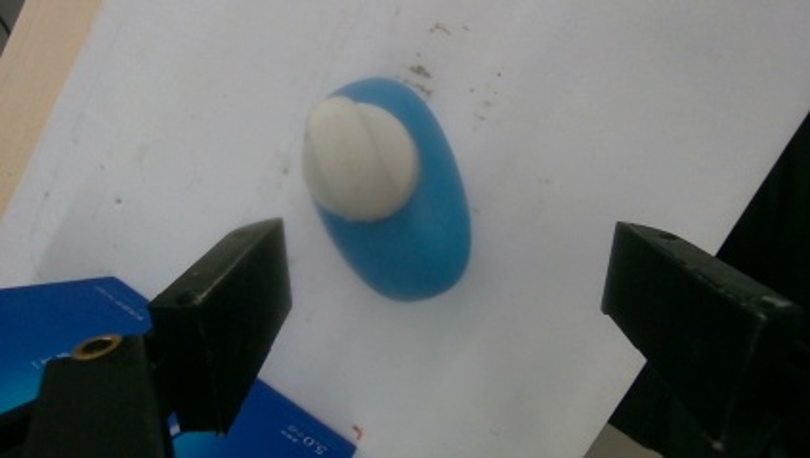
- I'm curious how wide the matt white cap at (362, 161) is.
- 3.2 cm
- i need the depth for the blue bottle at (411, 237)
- 13.5 cm
